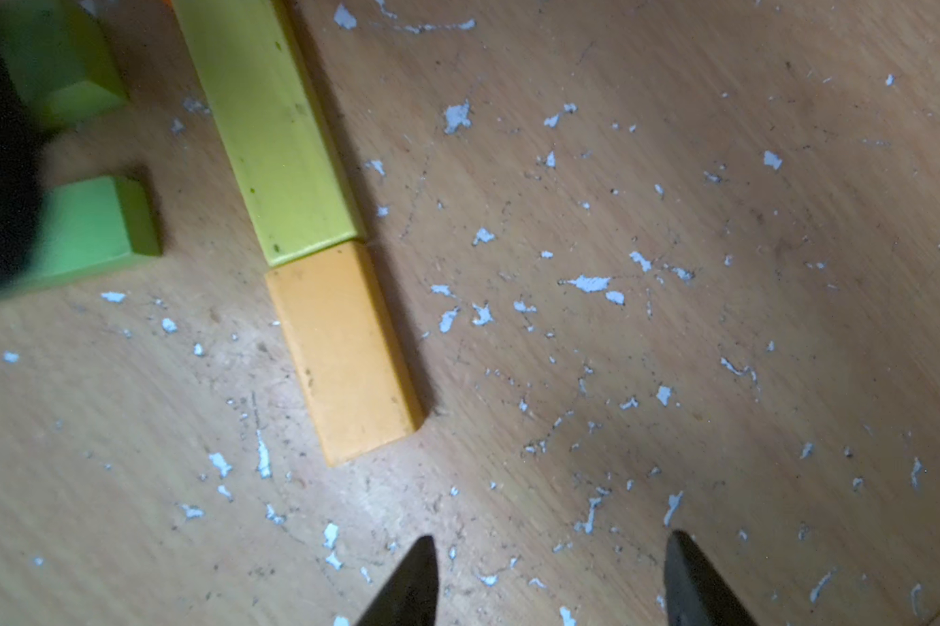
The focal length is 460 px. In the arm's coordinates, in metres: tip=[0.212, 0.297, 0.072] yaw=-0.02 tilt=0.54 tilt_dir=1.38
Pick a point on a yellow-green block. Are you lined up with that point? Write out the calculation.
Yellow-green block: pixel (235, 25)
Spot straight below the gripper: (521, 469)
Error right in the picture ≈ -0.092 m
Error up in the picture ≈ 0.134 m
Picture right, in the arm's axes = (cos(yaw), sin(yaw)) = (cos(-0.02), sin(-0.02)) = (1.000, -0.020)
Picture up, in the arm's axes = (-sin(yaw), cos(yaw)) = (0.020, 1.000)
Move = error right × picture right + error up × picture up = -0.092 × (1.000, -0.020) + 0.134 × (0.020, 1.000) = (-0.089, 0.136) m
Goal = tip + move = (0.212, 0.297) + (-0.089, 0.136) = (0.123, 0.433) m
Distance to move = √((-0.089)² + 0.136²) = 0.163 m
Lined up (within 0.02 m)? 0.163 ≥ 0.02, so no
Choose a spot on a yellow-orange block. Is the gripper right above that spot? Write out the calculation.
Yellow-orange block: pixel (363, 405)
Spot straight below the gripper: (521, 469)
Error right in the picture ≈ -0.049 m
Error up in the picture ≈ 0.023 m
Picture right, in the arm's axes = (cos(yaw), sin(yaw)) = (cos(-0.02), sin(-0.02)) = (1.000, -0.020)
Picture up, in the arm's axes = (-sin(yaw), cos(yaw)) = (0.020, 1.000)
Move = error right × picture right + error up × picture up = -0.049 × (1.000, -0.020) + 0.023 × (0.020, 1.000) = (-0.049, 0.024) m
Goal = tip + move = (0.212, 0.297) + (-0.049, 0.024) = (0.163, 0.321) m
Distance to move = √((-0.049)² + 0.024²) = 0.055 m
Lined up (within 0.02 m)? 0.055 ≥ 0.02, so no
